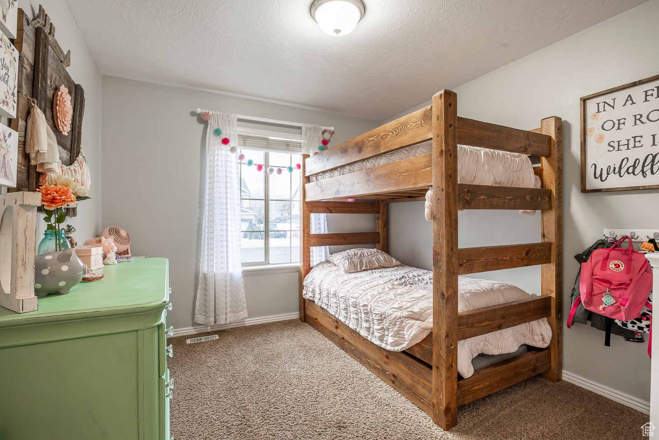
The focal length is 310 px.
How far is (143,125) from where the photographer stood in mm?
2996

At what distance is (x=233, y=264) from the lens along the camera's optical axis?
324 centimetres

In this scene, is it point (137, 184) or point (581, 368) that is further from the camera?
point (137, 184)

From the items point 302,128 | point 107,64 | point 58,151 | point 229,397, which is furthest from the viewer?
point 302,128

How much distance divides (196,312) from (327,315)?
1.34 meters

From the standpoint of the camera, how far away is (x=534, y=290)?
2451mm

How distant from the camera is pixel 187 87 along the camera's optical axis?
3148 mm

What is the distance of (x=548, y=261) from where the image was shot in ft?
7.17

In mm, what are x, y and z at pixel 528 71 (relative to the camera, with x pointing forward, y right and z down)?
(2486, 1586, -1183)

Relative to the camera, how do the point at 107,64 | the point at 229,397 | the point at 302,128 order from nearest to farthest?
the point at 229,397 → the point at 107,64 → the point at 302,128

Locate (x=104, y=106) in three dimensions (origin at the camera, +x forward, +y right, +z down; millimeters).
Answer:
(2844, -2054, -1034)

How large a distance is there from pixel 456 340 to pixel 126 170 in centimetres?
309

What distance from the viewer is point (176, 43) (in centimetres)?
236

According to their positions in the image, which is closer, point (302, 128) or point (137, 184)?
point (137, 184)

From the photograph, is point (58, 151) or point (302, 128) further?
point (302, 128)

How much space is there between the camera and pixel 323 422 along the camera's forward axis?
1.80 metres

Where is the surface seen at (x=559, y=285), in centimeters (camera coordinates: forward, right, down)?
(219, 161, 46)

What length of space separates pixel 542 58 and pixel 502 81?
0.34m

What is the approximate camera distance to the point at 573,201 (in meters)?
2.21

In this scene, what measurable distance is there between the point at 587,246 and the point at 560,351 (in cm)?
78

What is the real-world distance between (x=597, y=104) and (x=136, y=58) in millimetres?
3465

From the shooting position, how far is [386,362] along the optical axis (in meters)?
2.17

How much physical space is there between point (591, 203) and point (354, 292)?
178 cm
